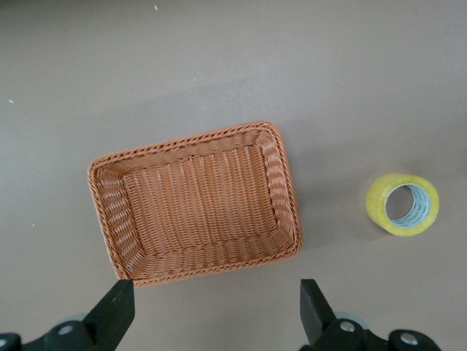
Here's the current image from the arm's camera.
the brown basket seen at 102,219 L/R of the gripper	Left
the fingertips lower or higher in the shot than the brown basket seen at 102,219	Lower
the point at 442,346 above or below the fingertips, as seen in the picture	Below
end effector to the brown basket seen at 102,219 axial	0.327 m
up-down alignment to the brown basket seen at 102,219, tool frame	0.037 m down
